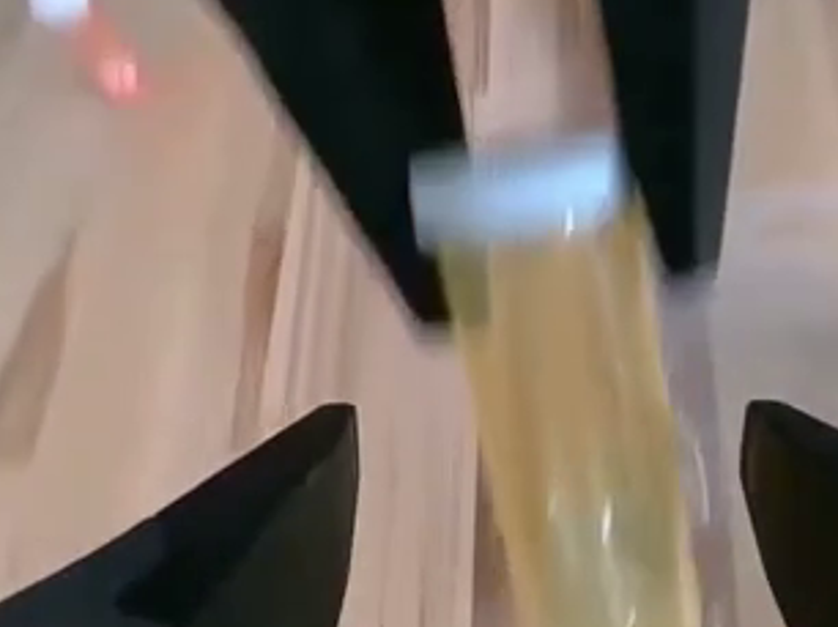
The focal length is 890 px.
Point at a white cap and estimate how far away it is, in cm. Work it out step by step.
Location: (524, 193)
Edges: (411, 203), (626, 179)
Size in pixels = √((626 - 411)² + (203 - 179)²) = 216 px
Real size ≈ 2.4 cm
Distance from the camera = focal length × real size / size in pixels = 890 × 2.4 / 216 = 9.9 cm
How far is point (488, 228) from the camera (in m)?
0.096
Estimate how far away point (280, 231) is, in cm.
38.6
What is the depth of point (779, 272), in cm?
33.9
